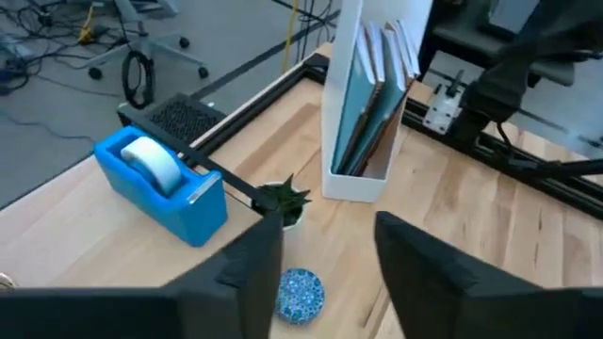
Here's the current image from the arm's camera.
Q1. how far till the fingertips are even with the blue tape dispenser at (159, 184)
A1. 13.8 centimetres

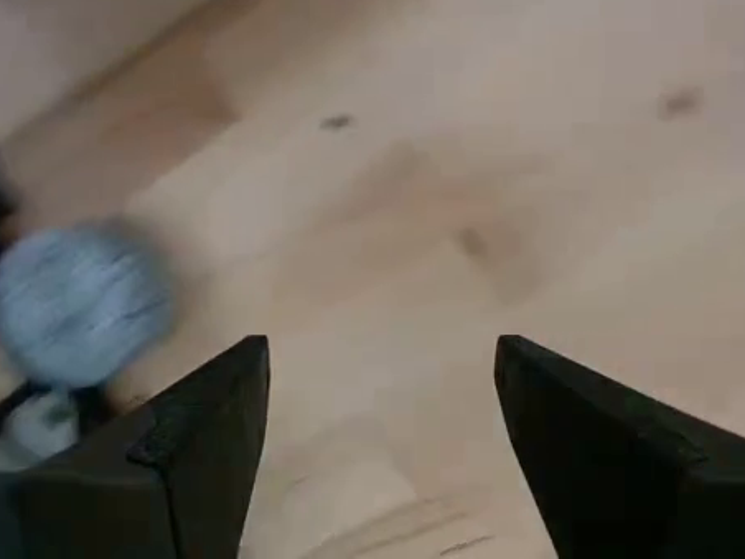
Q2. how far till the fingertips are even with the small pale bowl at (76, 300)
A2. 8.3 centimetres

